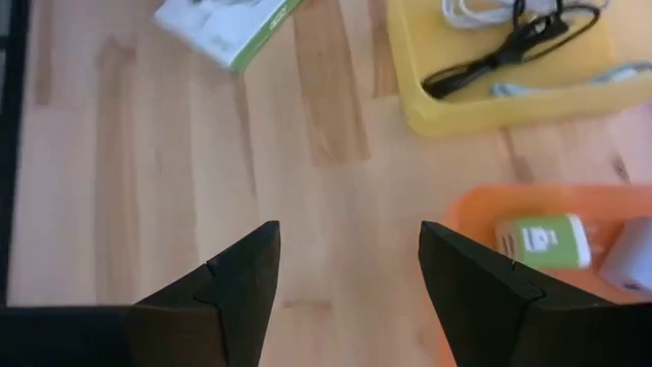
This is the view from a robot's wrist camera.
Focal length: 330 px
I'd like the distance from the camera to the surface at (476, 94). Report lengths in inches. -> Around 9.8 inches.
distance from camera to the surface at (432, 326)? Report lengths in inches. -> Around 8.4 inches.
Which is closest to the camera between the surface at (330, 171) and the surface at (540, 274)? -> The surface at (540, 274).
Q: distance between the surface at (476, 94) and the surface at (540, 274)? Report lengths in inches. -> Around 8.3 inches.
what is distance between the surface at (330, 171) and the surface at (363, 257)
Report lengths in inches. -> Around 2.5 inches.
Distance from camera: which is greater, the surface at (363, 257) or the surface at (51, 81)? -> The surface at (51, 81).
